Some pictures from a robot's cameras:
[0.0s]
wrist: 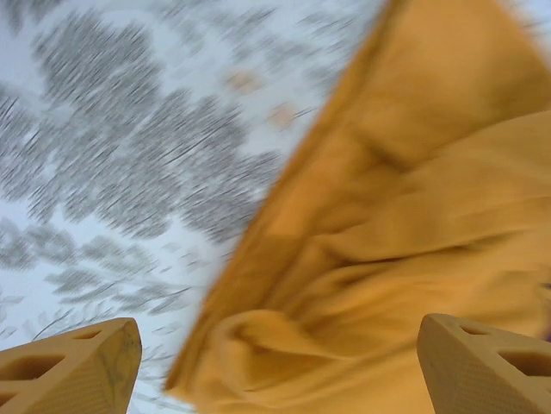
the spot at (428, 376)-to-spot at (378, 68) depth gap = 100 millimetres.
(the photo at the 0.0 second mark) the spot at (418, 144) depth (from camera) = 188 millimetres.
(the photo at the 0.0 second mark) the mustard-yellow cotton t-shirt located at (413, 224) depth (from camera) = 168 millimetres.
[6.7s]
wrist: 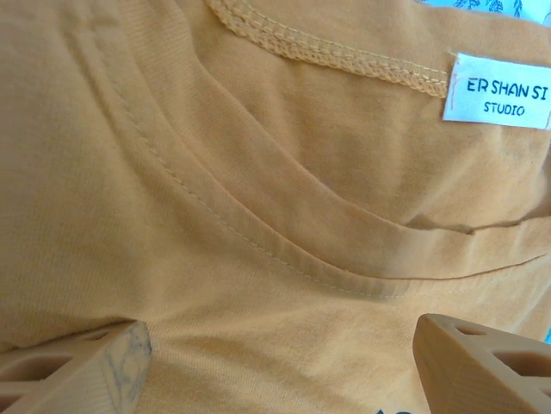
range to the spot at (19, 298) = 71 millimetres.
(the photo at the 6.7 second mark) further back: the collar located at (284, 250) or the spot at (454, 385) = The collar located at (284, 250).
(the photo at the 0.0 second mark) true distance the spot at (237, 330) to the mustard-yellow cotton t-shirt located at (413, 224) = 99 millimetres.
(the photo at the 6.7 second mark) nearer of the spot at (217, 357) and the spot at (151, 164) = The spot at (151, 164).
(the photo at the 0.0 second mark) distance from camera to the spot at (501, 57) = 191 millimetres.
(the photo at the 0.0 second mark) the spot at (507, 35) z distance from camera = 191 millimetres.
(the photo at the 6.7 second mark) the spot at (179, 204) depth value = 86 millimetres.
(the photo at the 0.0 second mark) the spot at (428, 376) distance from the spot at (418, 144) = 133 millimetres.
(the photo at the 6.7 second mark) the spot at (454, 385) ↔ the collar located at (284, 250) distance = 54 millimetres.
